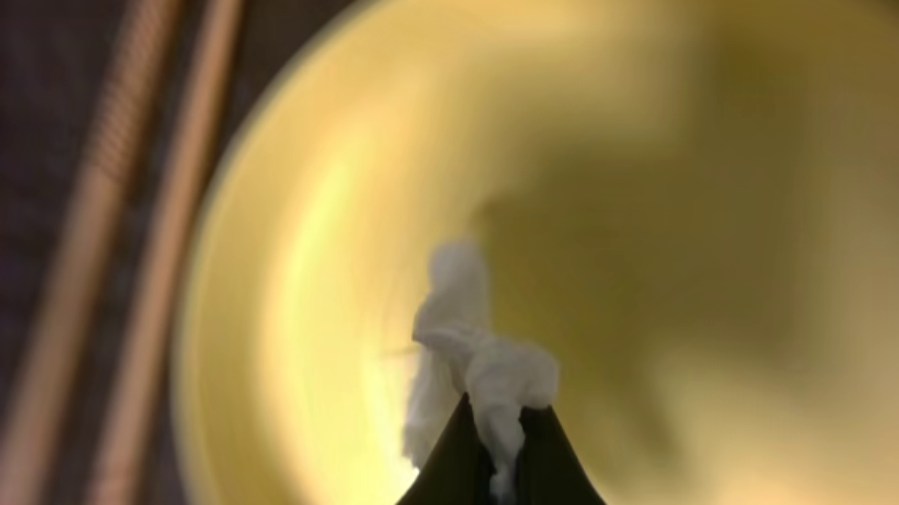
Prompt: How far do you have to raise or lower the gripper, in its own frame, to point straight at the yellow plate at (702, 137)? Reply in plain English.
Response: The up/down offset of the yellow plate at (702, 137) from the tool axis, in the gripper's own frame, is 45 mm up.

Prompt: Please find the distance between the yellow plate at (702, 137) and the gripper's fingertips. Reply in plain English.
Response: The distance from the fingertips to the yellow plate is 80 mm.

